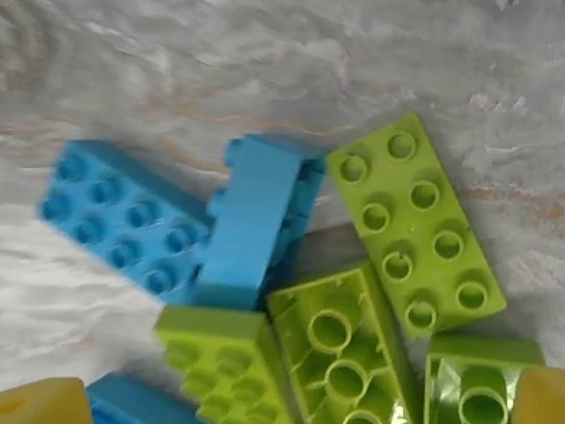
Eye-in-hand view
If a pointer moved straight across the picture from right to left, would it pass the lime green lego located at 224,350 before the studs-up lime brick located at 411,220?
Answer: No
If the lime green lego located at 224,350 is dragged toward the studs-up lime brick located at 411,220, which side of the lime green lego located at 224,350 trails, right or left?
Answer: Left
